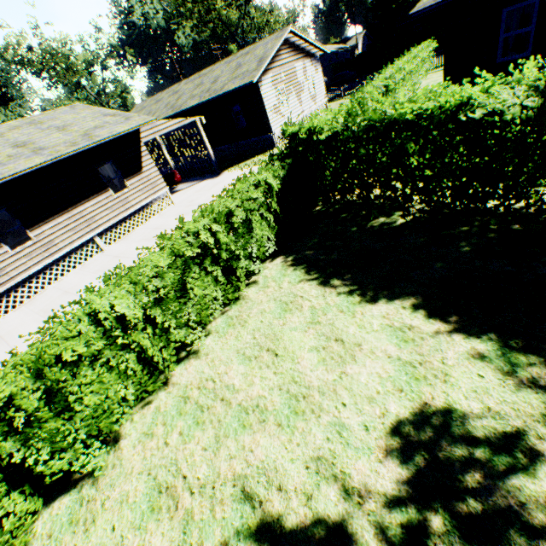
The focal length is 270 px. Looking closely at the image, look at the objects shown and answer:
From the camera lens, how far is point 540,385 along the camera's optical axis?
3602 millimetres

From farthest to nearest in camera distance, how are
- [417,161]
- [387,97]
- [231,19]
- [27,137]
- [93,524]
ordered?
[231,19], [387,97], [27,137], [417,161], [93,524]

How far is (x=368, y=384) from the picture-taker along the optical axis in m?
4.34

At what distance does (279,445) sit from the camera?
4.04 m

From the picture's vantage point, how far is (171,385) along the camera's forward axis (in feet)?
18.5

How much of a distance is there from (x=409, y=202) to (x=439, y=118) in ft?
6.22

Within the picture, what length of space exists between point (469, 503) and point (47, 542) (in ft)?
18.8

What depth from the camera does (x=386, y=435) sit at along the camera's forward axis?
12.2 feet

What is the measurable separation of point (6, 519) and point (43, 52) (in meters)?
59.3

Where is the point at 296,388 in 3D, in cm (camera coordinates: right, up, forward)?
(40, -198, 468)

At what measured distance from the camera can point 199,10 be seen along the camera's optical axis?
2165 inches

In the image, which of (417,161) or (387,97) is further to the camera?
(387,97)

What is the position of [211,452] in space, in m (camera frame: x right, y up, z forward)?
(-0.97, -2.82, 4.28)

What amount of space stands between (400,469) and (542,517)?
1288 millimetres

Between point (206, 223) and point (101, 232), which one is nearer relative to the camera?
point (206, 223)

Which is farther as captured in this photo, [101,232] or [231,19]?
[231,19]

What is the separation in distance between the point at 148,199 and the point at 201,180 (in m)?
5.64

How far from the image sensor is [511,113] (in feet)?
14.2

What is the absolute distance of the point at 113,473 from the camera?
14.9 ft

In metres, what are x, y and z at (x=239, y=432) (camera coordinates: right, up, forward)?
(-0.54, -2.56, 4.40)

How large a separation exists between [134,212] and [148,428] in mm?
13074

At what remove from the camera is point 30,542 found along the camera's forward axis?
13.4 ft

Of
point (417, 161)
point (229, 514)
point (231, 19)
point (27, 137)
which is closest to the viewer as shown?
point (229, 514)
